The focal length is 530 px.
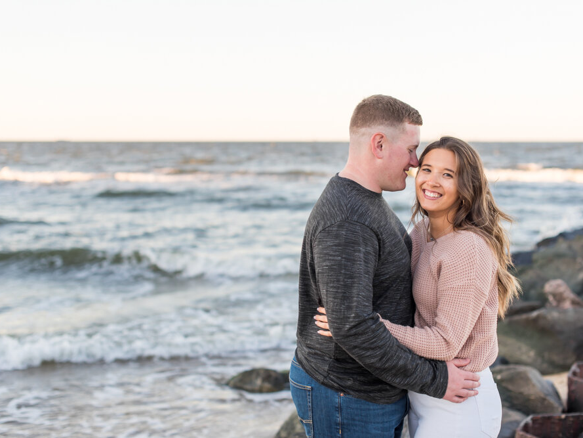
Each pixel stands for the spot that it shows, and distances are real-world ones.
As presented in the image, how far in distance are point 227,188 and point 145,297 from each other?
17164 millimetres

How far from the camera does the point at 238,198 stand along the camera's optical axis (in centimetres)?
2177

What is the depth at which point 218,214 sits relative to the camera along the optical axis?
17.9 m

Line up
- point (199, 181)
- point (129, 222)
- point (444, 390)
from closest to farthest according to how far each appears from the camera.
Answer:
point (444, 390)
point (129, 222)
point (199, 181)

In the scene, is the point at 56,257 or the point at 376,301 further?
the point at 56,257

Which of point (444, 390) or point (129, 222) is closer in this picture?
point (444, 390)

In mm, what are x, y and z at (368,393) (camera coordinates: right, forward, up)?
(326, 2245, -739)

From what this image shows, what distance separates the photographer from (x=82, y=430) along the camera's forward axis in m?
4.43

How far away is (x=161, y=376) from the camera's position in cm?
566

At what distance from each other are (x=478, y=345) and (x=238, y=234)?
1216 centimetres

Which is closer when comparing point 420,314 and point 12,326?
point 420,314

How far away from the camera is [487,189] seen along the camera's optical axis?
242 centimetres

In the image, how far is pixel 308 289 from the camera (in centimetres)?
233

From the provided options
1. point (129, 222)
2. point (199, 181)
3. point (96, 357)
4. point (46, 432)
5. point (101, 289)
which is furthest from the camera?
point (199, 181)

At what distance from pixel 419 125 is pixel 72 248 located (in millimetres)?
10677

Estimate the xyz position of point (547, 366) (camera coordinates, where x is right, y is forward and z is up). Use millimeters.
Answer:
(2541, 5208, -1459)

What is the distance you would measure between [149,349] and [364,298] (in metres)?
4.89

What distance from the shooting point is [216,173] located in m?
34.0

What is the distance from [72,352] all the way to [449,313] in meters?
5.24

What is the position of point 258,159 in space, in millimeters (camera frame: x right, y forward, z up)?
(-2936, 47606, 5358)

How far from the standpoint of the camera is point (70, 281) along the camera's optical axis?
9754 millimetres

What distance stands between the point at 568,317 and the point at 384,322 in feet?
12.7

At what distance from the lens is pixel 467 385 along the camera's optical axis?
2207 millimetres
